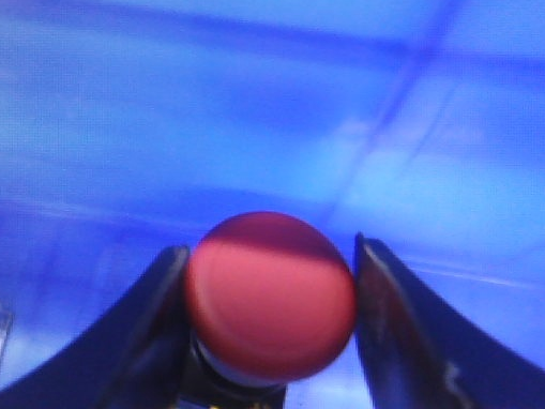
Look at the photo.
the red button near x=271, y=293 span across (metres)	0.033
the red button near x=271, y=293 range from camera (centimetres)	9.9
